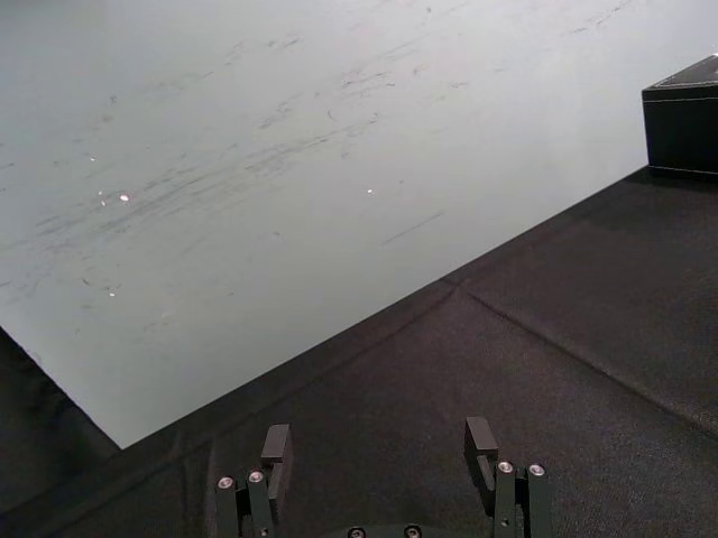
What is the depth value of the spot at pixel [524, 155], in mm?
I'd say 706 millimeters.

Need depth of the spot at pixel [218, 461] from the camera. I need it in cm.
Looks like 43.1 centimeters.

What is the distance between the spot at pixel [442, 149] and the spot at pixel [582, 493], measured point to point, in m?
~0.514 meters

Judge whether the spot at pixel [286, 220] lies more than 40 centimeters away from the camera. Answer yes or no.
yes

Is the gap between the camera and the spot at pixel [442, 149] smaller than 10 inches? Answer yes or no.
no

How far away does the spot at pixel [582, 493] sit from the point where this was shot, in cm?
Roughly 25.1 centimeters from the viewpoint.

